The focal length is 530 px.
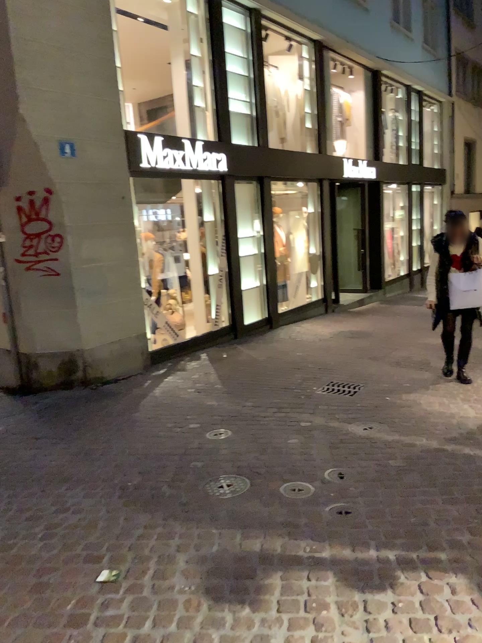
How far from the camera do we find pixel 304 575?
232 centimetres

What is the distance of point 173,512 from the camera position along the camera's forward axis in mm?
2947

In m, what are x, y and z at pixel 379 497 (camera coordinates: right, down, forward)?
(0.78, 1.02, 2.98)

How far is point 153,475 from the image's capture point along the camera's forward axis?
345 centimetres

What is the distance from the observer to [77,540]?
2.71m

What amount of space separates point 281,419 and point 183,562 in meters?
2.09

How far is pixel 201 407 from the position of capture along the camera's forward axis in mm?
4883

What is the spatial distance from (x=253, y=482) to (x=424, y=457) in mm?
1127

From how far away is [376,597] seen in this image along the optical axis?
2141 millimetres

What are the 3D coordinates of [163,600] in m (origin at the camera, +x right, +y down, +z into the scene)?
(-0.32, 1.18, 2.21)

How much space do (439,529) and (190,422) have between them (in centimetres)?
233

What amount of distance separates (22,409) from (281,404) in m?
2.38

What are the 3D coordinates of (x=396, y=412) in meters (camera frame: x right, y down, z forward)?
(1.29, 0.80, 4.41)

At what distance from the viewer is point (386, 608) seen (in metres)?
2.08

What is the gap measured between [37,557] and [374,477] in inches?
75.4

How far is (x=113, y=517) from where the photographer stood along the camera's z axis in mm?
2924

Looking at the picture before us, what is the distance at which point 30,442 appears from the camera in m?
4.12
